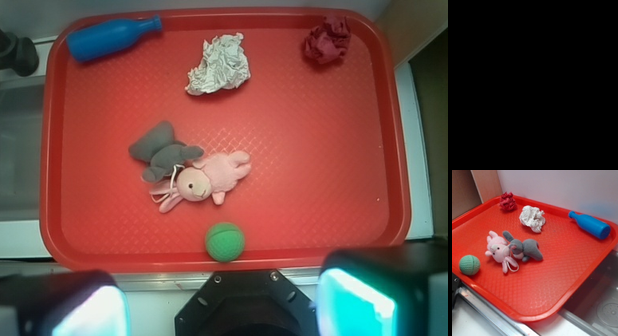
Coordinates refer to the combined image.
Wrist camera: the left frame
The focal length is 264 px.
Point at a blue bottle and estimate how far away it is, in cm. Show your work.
Pixel: (112, 36)
Edges: (69, 50), (161, 20)
Size in pixels = √((161 - 69)² + (50 - 20)²) = 97 px
True size ≈ 11.4 cm
Depth = focal length × true size / size in pixels = 264 × 11.4 / 97 = 31.0 cm
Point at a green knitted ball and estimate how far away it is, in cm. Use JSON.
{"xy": [224, 242], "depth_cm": 27.0}
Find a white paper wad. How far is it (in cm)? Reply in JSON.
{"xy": [217, 64], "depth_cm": 30.0}
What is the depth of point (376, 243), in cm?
29.6
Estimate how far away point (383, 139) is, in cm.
31.0
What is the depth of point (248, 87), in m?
0.313
